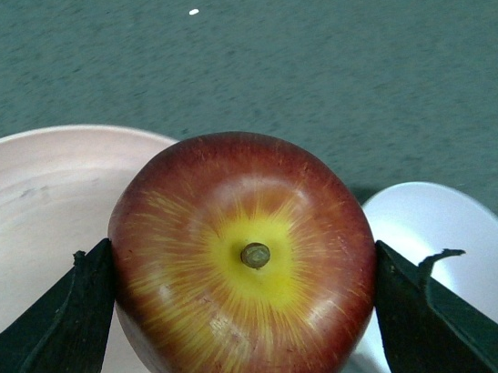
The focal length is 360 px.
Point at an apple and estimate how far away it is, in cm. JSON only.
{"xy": [244, 243], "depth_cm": 8.8}
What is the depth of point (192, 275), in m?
0.084
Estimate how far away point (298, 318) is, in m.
0.083
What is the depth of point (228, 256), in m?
0.087
